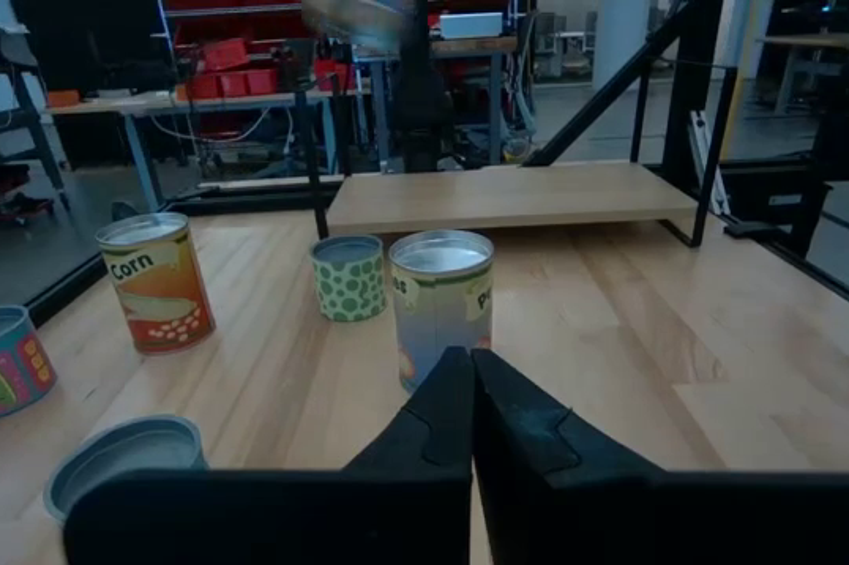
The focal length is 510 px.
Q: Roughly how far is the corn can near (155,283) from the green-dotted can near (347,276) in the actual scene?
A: 0.151m
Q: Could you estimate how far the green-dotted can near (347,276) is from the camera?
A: 0.440m.
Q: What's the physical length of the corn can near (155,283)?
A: It measures roughly 0.117m.
